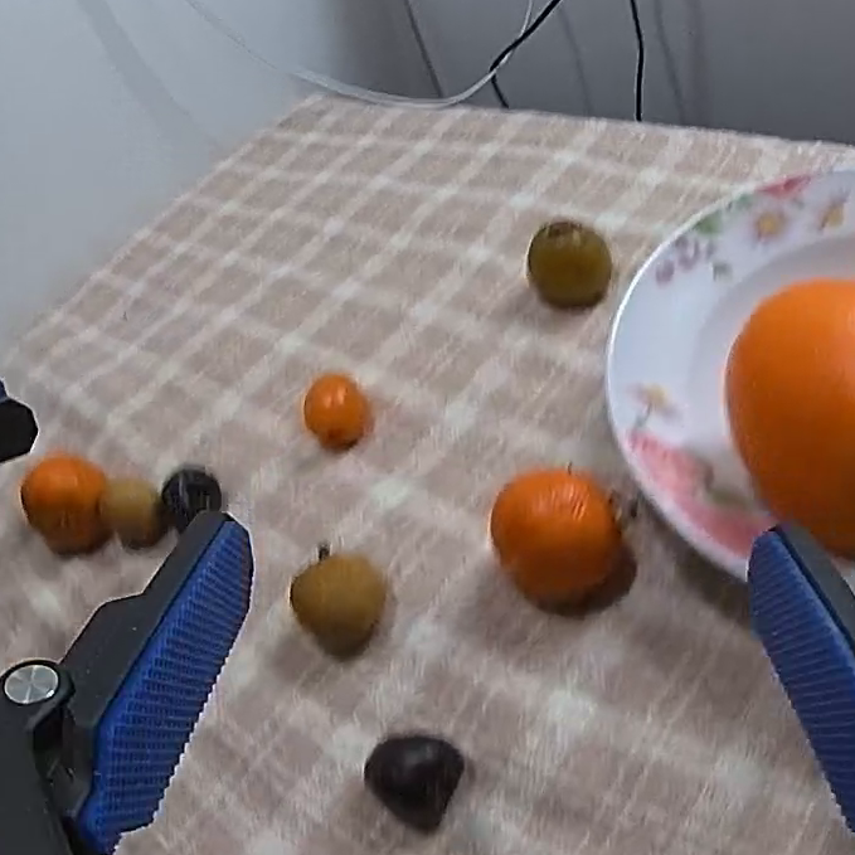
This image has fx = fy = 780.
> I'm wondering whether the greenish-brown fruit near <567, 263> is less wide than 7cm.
yep
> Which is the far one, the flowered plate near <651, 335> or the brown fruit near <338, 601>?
the flowered plate
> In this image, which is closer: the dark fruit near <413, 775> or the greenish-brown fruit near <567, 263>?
the dark fruit
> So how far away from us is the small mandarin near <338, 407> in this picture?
about 27.5cm
